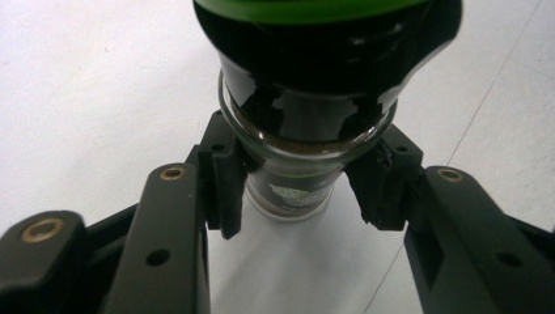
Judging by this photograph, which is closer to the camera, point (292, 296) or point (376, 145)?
point (376, 145)

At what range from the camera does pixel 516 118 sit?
156 millimetres

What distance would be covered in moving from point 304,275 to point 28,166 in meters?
0.144

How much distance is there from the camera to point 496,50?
17.5cm

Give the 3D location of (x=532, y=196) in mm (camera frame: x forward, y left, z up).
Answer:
(138, -125, -19)

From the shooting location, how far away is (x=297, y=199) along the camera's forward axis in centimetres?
8.7

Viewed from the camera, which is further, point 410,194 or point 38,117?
point 38,117

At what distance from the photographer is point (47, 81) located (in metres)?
0.159

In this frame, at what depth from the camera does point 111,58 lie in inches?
6.56

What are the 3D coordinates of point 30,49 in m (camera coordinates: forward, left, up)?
(0.167, 0.147, 0.064)

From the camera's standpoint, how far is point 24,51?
6.55 inches

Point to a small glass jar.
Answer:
(297, 140)

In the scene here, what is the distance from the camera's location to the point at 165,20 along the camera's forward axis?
0.179m

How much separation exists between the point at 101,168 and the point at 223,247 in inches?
2.91

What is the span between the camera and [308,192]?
80 mm

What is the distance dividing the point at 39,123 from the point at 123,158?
0.171 feet

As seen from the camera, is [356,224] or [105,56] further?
[105,56]
